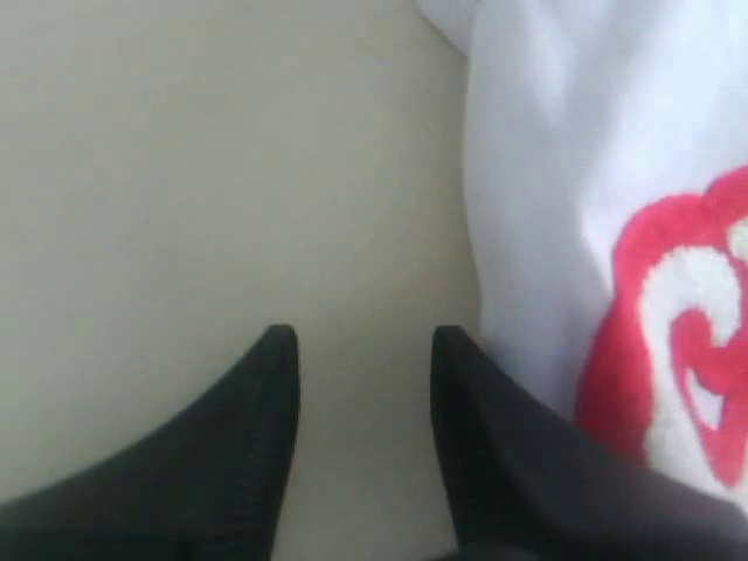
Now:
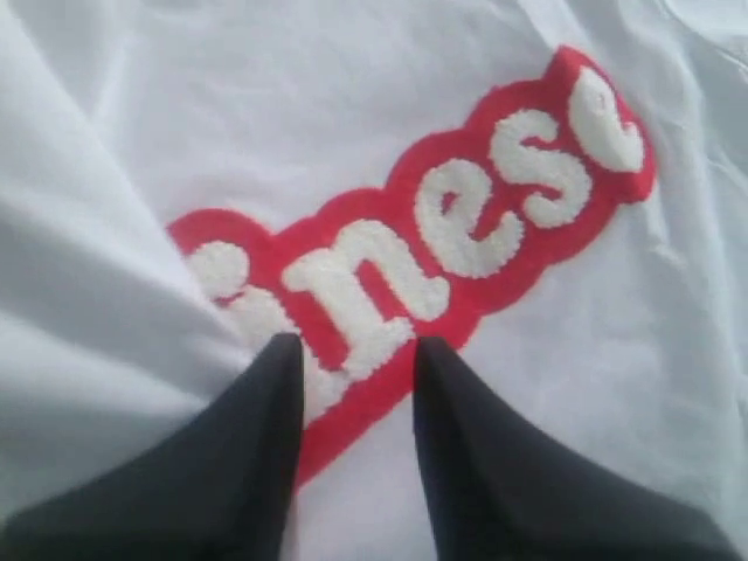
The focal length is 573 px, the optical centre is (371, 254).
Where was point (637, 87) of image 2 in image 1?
out of view
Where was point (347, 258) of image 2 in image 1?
out of view
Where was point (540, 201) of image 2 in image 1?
out of view
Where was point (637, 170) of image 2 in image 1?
out of view
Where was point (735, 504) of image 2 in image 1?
out of view
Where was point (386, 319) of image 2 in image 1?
out of view
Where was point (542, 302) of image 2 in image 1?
out of view
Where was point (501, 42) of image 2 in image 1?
out of view
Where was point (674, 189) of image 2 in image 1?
out of view
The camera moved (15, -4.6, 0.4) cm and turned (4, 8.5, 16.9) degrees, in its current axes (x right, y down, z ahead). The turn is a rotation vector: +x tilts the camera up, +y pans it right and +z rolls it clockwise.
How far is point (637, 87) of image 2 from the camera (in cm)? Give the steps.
Match in image 1: out of view, so can't triangulate
Estimated depth ≈ 22.9 cm
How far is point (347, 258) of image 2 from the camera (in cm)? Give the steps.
Match in image 1: out of view, so can't triangulate
Estimated depth ≈ 18.9 cm
